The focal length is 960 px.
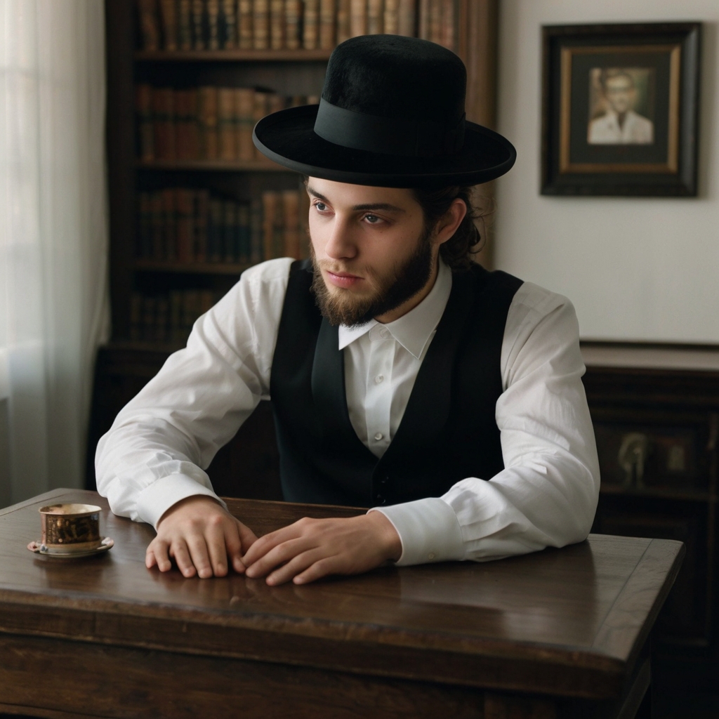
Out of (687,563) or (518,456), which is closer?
(518,456)

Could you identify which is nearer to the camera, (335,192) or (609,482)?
(335,192)

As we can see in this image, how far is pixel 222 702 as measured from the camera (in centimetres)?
119

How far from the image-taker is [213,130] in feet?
11.4

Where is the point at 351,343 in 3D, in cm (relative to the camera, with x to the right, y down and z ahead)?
(-2, -3, 197)

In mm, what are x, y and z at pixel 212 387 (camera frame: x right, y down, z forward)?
(-300, 57, 1960)

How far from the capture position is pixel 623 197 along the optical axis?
10.5ft

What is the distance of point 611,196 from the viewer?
320 cm

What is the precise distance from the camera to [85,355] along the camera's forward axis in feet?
10.7

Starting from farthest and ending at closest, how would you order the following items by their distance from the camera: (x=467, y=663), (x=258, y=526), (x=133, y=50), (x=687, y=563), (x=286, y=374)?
(x=133, y=50) → (x=687, y=563) → (x=286, y=374) → (x=258, y=526) → (x=467, y=663)

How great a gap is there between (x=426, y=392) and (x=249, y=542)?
2.00ft

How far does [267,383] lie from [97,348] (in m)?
1.44

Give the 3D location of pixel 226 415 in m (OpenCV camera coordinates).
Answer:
(-0.27, 0.12, 1.98)

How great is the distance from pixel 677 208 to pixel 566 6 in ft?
2.49

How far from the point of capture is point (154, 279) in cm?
371

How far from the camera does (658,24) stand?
307 cm

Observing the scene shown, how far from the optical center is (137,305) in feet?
11.6

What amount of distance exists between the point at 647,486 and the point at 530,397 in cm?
122

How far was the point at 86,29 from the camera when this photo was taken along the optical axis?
322cm

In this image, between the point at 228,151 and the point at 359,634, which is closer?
the point at 359,634

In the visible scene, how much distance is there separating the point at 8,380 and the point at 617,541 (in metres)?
2.03

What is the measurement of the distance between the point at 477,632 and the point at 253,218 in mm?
2572

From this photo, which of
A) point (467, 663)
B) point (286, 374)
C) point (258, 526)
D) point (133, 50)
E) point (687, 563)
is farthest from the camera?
point (133, 50)
